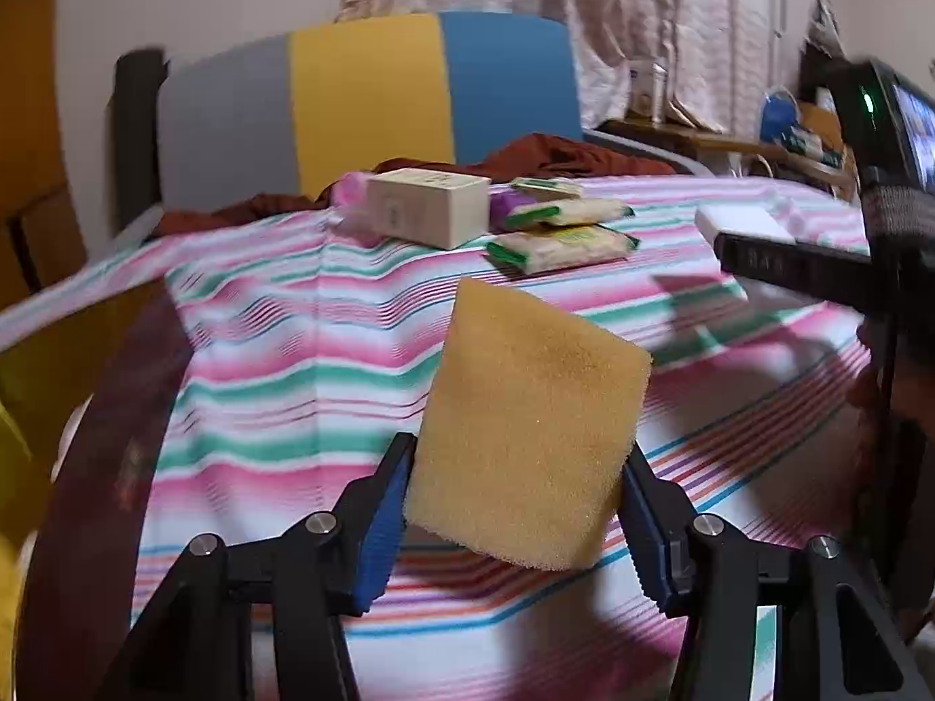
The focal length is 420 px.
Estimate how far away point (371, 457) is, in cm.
15.4
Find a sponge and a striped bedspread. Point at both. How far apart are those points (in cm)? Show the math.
Sponge: pixel (532, 409), depth ≈ 10.5 cm
Striped bedspread: pixel (317, 327), depth ≈ 22.1 cm
Offset in the image plane ≈ 11.9 cm
Depth offset = 22.1 − 10.5 = 11.6 cm
Straight-line distance = √(offset in the image plane² + depth offset²) = √(11.9² + 11.6²) = 16.6 cm
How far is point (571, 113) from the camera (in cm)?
104.3
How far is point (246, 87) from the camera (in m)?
0.711
